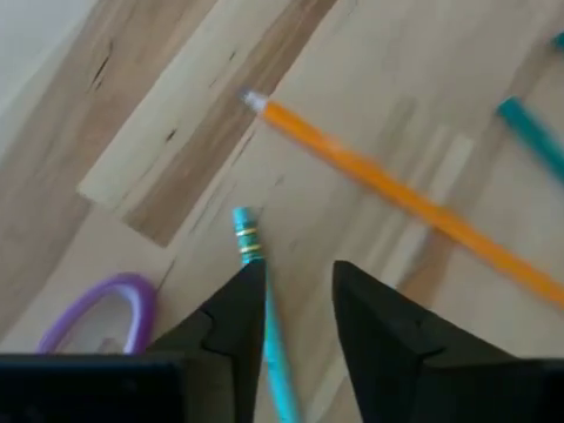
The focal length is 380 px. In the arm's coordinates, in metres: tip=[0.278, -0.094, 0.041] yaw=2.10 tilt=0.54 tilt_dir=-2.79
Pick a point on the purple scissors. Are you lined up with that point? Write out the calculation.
Purple scissors: pixel (125, 283)
Where the gripper would land: (284, 282)
Error right in the picture ≈ -0.063 m
Error up in the picture ≈ 0.000 m
Picture right, in the arm's axes = (cos(yaw), sin(yaw)) = (cos(2.10), sin(2.10)) = (-0.505, 0.863)
Picture up, in the arm's axes = (-sin(yaw), cos(yaw)) = (-0.863, -0.505)
Move = error right * picture right + error up * picture up = -0.063 * (-0.505, 0.863) + 0.000 * (-0.863, -0.505) = (0.032, -0.054) m
Target = tip + move = (0.278, -0.094) + (0.032, -0.054) = (0.310, -0.148) m
Distance to move = sqrt(0.032^2 + (-0.054)^2) = 0.063 m
Lined up (within 0.02 m)? 0.063 >= 0.02, so no
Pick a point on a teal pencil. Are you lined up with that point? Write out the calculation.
Teal pencil: pixel (246, 225)
Where the gripper would land: (284, 282)
Error right in the picture ≈ -0.016 m
Error up in the picture ≈ 0.023 m
Picture right, in the arm's axes = (cos(yaw), sin(yaw)) = (cos(2.10), sin(2.10)) = (-0.505, 0.863)
Picture up, in the arm's axes = (-sin(yaw), cos(yaw)) = (-0.863, -0.505)
Move = error right * picture right + error up * picture up = -0.016 * (-0.505, 0.863) + 0.023 * (-0.863, -0.505) = (-0.012, -0.025) m
Target = tip + move = (0.278, -0.094) + (-0.012, -0.025) = (0.266, -0.119) m
Distance to move = sqrt((-0.012)^2 + (-0.025)^2) = 0.028 m
Lined up (within 0.02 m)? 0.028 >= 0.02, so no
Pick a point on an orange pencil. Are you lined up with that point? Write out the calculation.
Orange pencil: pixel (355, 165)
Where the gripper would land: (284, 282)
Error right in the picture ≈ 0.031 m
Error up in the picture ≈ 0.048 m
Picture right, in the arm's axes = (cos(yaw), sin(yaw)) = (cos(2.10), sin(2.10)) = (-0.505, 0.863)
Picture up, in the arm's axes = (-sin(yaw), cos(yaw)) = (-0.863, -0.505)
Move = error right * picture right + error up * picture up = 0.031 * (-0.505, 0.863) + 0.048 * (-0.863, -0.505) = (-0.057, 0.003) m
Target = tip + move = (0.278, -0.094) + (-0.057, 0.003) = (0.221, -0.091) m
Distance to move = sqrt((-0.057)^2 + 0.003^2) = 0.057 m
Lined up (within 0.02 m)? 0.057 >= 0.02, so no
